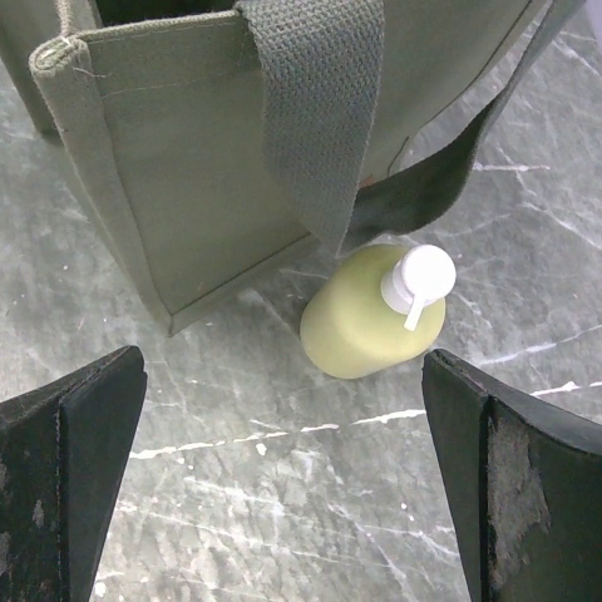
Query: the white cap less than 5.2 cm from the end effector fingertips
(Y/N)
Result: N
Query: Is 5 cm more than the distance from the fingertips to the bag at (215, 137)? (Y/N)
Result: N
